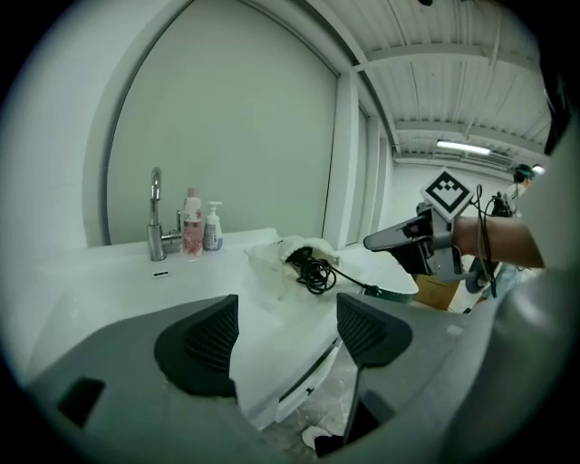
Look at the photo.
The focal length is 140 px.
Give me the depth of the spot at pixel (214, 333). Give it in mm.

54 millimeters

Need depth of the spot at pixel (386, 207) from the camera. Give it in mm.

2718 millimeters

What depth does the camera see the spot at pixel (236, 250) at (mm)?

493 millimeters

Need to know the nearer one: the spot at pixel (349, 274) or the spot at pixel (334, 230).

the spot at pixel (349, 274)

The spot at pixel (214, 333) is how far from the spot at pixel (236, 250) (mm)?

469 millimeters

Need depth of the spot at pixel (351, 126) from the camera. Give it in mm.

1077 millimeters

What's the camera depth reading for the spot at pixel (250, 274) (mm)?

390 millimeters

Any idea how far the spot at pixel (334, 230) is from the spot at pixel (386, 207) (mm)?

2329 millimeters

